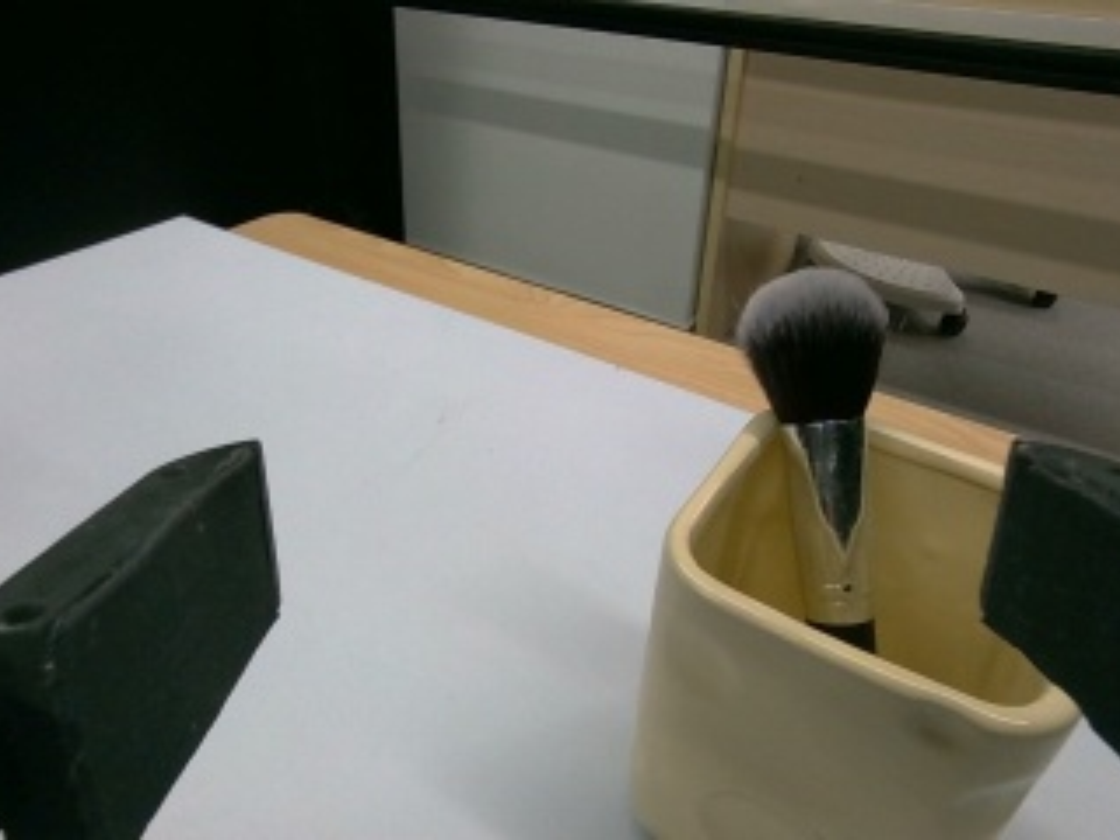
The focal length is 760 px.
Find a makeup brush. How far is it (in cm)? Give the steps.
Pixel: (813, 323)
Edges: (802, 586), (815, 272)
Span in pixels = sqrt((815 - 802)^2 + (586 - 272)^2) = 314 px
Physical span: about 8.0 cm
Distance from the camera = focal length * physical span / span in pixels = 760 * 8.0 / 314 = 19.4 cm
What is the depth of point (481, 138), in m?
1.691
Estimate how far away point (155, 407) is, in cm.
39.1
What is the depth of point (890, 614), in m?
0.214
